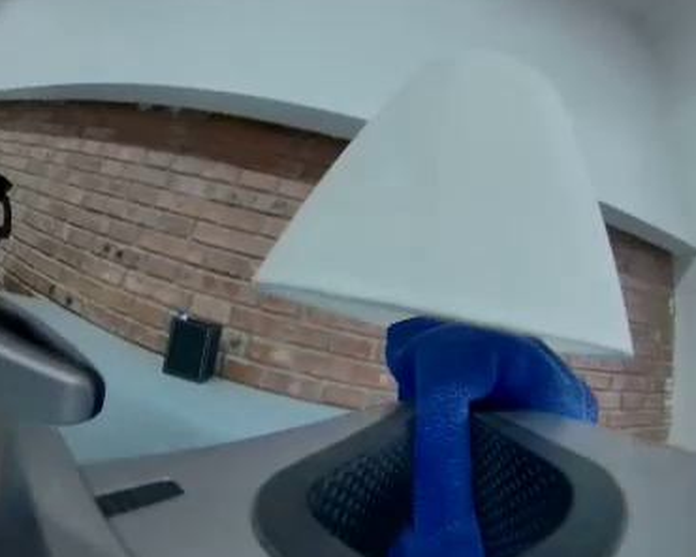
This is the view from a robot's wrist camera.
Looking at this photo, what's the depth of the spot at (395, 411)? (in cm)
9.6 cm.
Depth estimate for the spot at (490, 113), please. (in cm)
10.9 cm.
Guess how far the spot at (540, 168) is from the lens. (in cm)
9.6 cm.
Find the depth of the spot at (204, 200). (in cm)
79.8 cm.
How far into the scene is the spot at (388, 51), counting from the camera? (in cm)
70.8 cm.
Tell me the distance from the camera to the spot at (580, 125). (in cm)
63.4 cm.
